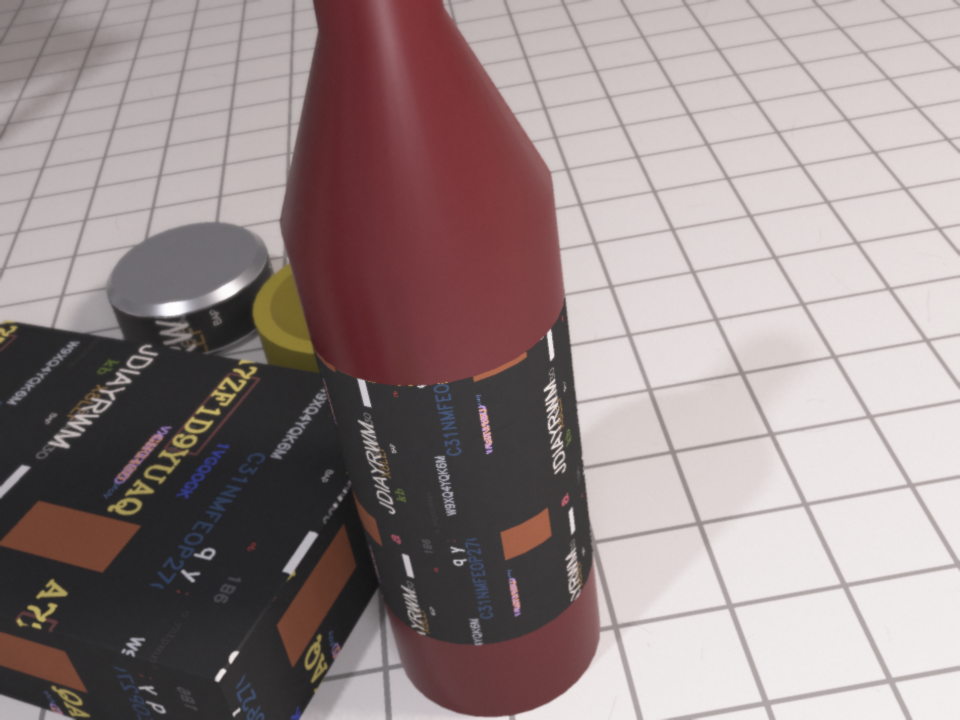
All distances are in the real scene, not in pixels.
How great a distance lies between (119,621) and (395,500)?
112 mm

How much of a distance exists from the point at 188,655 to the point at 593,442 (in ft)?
0.675

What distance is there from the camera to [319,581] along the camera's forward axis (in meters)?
0.412

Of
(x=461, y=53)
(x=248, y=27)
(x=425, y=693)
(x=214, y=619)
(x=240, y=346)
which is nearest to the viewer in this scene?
(x=461, y=53)

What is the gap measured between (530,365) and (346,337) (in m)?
0.051

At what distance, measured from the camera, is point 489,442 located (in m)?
0.328

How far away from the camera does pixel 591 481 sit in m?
0.489

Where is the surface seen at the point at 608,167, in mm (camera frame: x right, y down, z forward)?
(77, -115, 695)

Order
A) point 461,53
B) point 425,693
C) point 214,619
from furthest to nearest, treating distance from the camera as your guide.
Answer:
1. point 425,693
2. point 214,619
3. point 461,53

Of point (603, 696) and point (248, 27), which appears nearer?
point (603, 696)

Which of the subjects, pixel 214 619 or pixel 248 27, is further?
pixel 248 27

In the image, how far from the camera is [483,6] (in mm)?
924

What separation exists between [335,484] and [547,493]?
10.3 cm

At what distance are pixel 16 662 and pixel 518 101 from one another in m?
0.500

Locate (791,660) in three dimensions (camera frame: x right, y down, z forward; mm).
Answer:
(109, 105, 406)

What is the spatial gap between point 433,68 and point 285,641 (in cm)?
20.9

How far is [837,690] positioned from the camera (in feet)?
1.294

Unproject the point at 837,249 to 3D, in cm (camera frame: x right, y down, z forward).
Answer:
(18.3, -5.7, 59.7)

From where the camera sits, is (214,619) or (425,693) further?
(425,693)

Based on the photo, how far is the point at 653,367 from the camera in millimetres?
542

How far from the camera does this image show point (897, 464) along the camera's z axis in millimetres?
473

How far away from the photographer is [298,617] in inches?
15.83

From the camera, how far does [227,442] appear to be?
1.481ft
